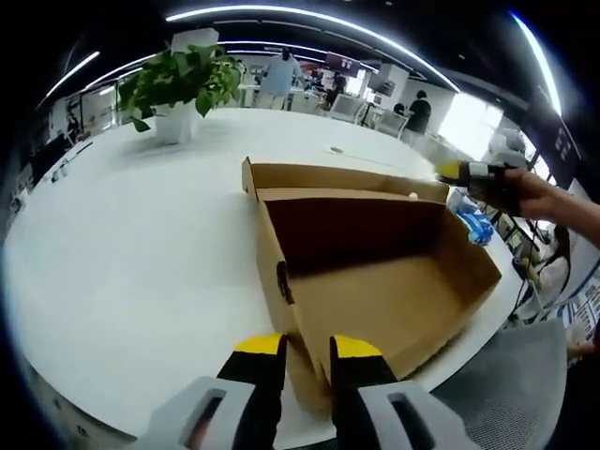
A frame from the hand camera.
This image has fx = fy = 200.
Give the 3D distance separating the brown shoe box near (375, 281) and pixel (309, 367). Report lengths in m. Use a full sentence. The actual distance between the brown shoe box near (375, 281) and pixel (309, 367) is close to 0.150 m.
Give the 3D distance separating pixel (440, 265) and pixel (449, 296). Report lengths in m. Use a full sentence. The actual distance between pixel (440, 265) and pixel (449, 296) is close to 0.056 m.
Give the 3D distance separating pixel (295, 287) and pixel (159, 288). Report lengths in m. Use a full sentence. The actual distance between pixel (295, 287) and pixel (159, 288) is close to 0.150 m.
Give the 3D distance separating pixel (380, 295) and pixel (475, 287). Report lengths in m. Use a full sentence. The actual distance between pixel (380, 295) and pixel (475, 287) is close to 0.163 m.
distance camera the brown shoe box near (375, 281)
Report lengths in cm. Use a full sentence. From the lens, the brown shoe box near (375, 281) is about 21.7 cm away.
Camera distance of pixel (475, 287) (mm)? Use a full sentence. From the viewpoint of this photo, pixel (475, 287) is 206 mm away.
